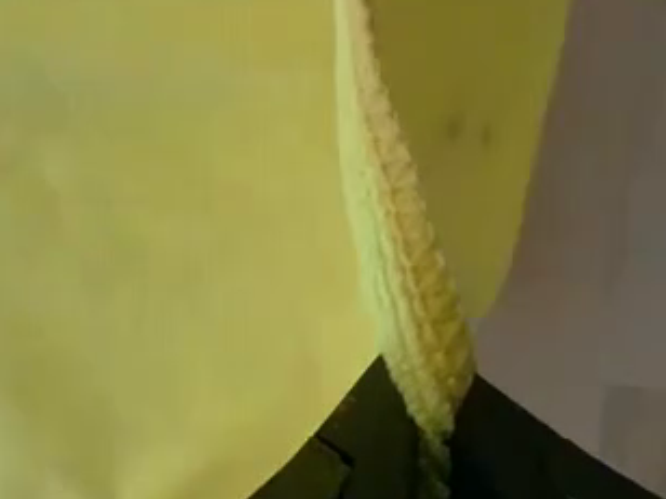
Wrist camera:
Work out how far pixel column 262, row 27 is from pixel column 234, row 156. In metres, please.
Just about 0.035 m.
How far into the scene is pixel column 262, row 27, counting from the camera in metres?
0.186 m, roughly.
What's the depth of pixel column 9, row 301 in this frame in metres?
Pixel column 9, row 301 sits about 0.199 m away.
